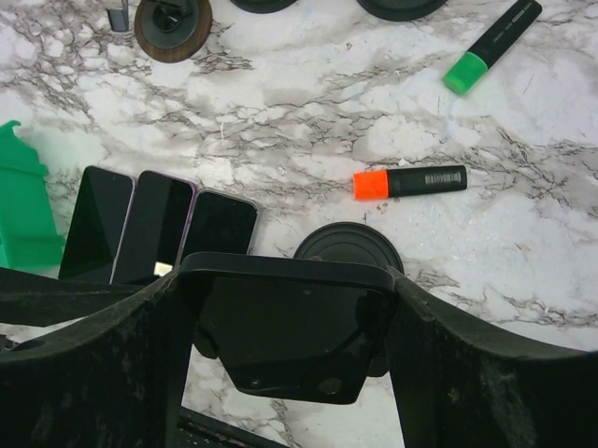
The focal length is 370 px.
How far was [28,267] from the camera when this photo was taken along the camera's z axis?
0.38 meters

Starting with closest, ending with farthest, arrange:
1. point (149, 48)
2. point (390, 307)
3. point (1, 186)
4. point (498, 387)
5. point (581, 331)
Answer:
point (498, 387)
point (390, 307)
point (581, 331)
point (1, 186)
point (149, 48)

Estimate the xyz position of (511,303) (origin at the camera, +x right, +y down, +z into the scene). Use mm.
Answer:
(197, 72, 340)

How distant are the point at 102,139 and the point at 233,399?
1.085 ft

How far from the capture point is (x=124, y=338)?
8.5cm

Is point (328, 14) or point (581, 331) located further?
point (328, 14)

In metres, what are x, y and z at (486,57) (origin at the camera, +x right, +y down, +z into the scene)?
(0.171, -0.158, 0.337)

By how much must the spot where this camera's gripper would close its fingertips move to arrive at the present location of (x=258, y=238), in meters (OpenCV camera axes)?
(-0.040, -0.007, 0.238)

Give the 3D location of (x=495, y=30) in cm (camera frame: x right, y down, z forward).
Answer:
(18.1, -18.4, 33.8)

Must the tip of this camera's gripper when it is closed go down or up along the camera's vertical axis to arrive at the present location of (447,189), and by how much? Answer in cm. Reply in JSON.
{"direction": "up", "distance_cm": 5.4}

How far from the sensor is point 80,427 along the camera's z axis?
0.227ft

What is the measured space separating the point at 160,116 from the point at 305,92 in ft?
0.55

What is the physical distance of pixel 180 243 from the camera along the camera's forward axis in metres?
0.39

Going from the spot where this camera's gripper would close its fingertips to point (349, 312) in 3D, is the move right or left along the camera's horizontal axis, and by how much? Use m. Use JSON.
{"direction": "right", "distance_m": 0.023}

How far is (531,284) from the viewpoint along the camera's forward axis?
1.108 ft

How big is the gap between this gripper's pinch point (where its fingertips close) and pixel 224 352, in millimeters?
53

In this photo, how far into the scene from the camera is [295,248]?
38.0cm

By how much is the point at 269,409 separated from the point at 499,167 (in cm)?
33.4

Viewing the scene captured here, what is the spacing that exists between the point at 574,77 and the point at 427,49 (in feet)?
0.45

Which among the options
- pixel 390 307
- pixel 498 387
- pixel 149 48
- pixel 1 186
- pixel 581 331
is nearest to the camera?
pixel 498 387

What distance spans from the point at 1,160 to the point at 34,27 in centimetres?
19.2

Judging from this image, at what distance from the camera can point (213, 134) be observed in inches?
15.78

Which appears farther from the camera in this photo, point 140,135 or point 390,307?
point 140,135

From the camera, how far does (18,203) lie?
38.6cm

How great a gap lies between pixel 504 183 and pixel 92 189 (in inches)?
17.25

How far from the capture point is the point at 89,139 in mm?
430
